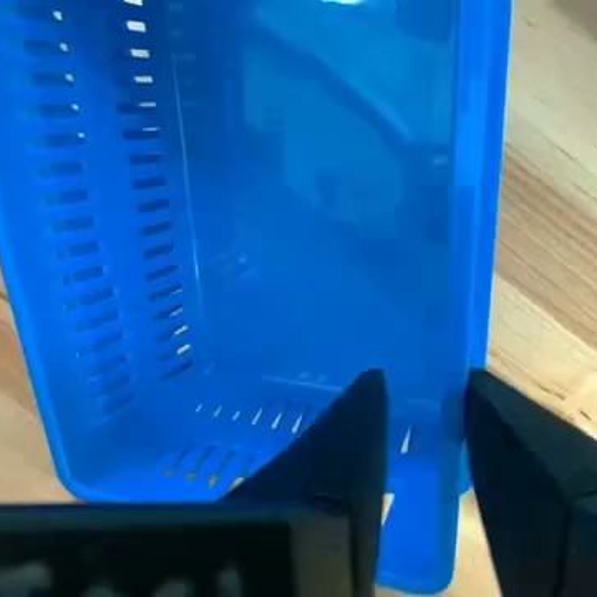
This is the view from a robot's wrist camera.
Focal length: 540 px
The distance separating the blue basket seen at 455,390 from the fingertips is 0.007 m.
